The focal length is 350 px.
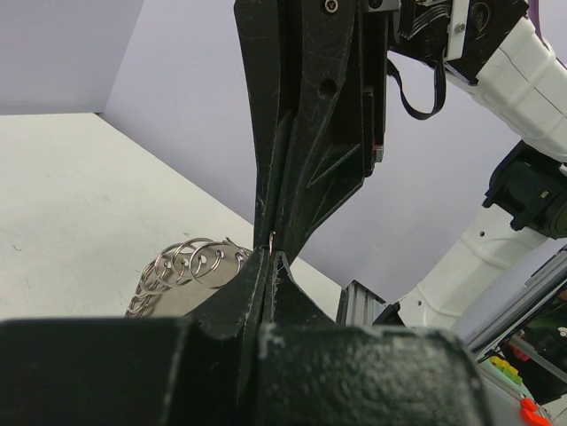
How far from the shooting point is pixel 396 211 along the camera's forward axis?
2.488 feet

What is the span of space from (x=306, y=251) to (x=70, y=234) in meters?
0.509

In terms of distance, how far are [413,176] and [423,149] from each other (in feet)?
0.187

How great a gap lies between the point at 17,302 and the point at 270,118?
0.364 m

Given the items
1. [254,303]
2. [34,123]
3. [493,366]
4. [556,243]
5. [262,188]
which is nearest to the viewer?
[254,303]

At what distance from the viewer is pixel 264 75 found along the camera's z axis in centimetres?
16.2

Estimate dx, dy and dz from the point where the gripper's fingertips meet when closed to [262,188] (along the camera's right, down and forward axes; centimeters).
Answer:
(-0.4, -3.0, 1.0)

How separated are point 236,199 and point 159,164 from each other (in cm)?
19.3

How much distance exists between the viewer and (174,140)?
0.835 m

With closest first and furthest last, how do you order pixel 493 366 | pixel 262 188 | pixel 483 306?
pixel 262 188, pixel 483 306, pixel 493 366

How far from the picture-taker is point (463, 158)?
0.694 meters

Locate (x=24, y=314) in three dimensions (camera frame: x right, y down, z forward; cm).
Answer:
(-26.6, 10.1, 35.5)

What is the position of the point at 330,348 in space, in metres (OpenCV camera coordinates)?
(0.005, 0.012, 0.032)

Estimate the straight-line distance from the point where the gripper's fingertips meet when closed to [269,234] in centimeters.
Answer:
1.2

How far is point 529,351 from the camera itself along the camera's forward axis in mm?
1197

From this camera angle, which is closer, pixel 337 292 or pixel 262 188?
pixel 262 188

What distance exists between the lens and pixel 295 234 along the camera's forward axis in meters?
0.158

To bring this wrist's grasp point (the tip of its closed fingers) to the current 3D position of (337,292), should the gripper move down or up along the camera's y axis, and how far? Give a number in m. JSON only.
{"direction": "down", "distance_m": 0.145}

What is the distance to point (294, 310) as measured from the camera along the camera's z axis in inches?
3.27

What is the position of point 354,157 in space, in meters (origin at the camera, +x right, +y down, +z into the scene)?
(0.039, -0.032, 0.188)

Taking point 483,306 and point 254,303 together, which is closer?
point 254,303

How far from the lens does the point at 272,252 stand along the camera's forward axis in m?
0.139

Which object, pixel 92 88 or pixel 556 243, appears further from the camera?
pixel 92 88

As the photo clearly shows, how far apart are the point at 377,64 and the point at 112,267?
42.9cm

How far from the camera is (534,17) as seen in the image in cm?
25.6

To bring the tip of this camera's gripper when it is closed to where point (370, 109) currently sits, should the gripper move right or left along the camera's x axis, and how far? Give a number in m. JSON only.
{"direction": "right", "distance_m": 0.051}

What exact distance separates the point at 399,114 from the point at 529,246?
388mm
